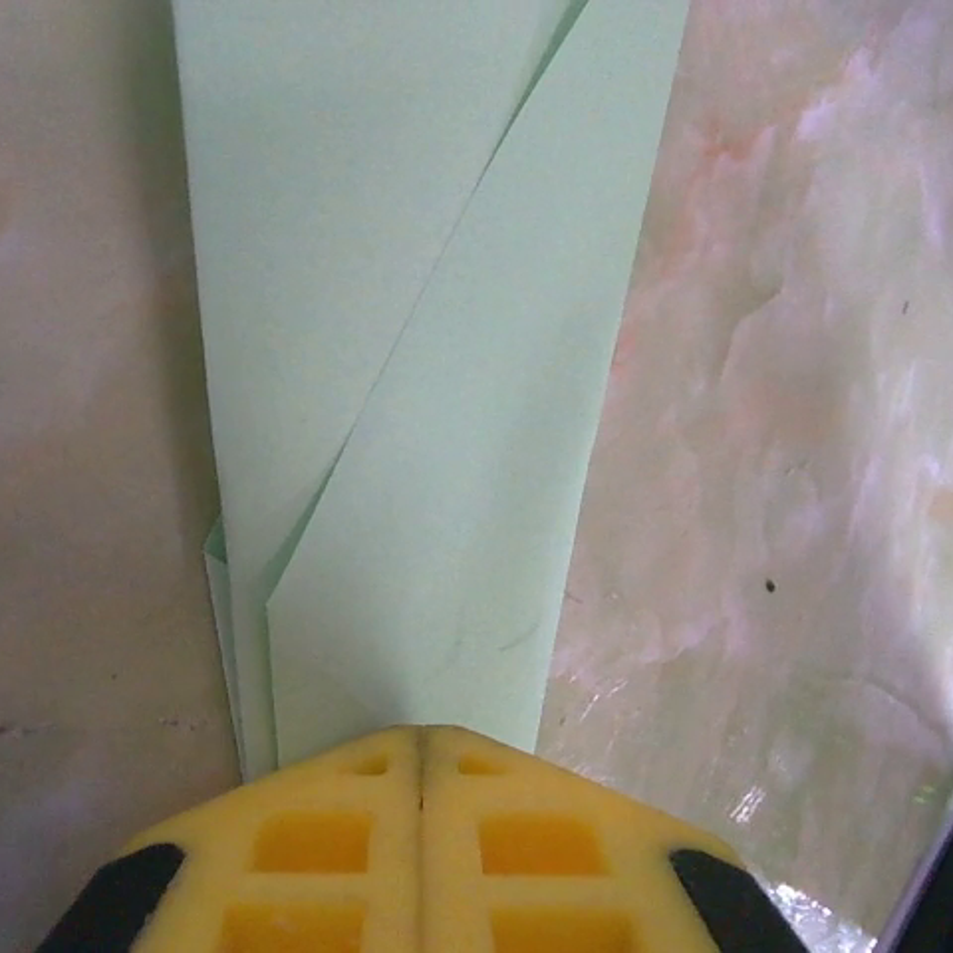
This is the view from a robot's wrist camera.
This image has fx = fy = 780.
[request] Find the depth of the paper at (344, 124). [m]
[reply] 0.076 m
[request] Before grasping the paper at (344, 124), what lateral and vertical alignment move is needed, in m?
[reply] left 0.008 m / up 0.065 m
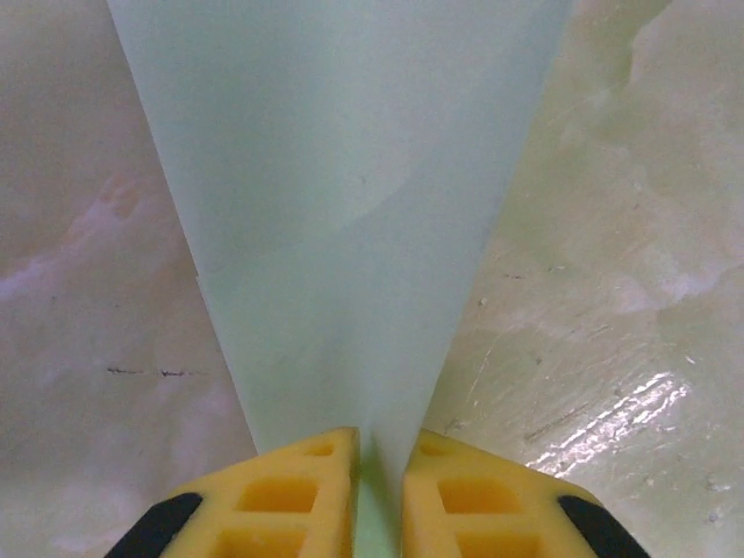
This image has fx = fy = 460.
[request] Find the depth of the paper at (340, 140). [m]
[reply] 0.100 m
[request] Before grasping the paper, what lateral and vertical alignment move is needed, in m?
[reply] left 0.009 m / up 0.050 m
